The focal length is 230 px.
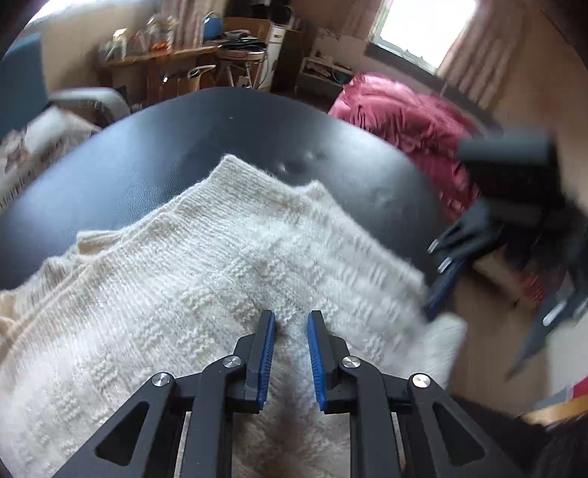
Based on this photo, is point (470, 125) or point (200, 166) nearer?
point (200, 166)

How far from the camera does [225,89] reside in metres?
0.415

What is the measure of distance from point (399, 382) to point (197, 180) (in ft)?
0.766

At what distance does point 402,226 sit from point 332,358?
221 millimetres

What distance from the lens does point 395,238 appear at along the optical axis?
24.0 centimetres

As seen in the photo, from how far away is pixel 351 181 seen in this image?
28.4 centimetres

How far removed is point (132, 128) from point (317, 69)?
2440mm

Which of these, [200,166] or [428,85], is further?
[428,85]

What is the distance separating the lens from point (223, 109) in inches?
13.43

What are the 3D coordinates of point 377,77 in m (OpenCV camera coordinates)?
(0.685, -1.345, 1.500)

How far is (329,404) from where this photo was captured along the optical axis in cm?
6.1

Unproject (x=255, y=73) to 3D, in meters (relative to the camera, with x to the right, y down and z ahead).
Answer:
(-0.296, -1.332, 1.502)

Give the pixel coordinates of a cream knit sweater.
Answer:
[220,275]

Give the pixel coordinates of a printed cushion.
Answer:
(31,142)

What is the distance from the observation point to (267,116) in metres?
0.356

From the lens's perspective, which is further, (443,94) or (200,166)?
(443,94)

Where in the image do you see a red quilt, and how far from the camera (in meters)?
[409, 116], 0.642 meters

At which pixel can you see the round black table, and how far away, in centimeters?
(182,142), 25.7 centimeters

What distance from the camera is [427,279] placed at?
8.47 inches

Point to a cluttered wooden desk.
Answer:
(163,55)

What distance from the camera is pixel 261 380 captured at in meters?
0.066

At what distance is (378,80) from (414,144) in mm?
1052
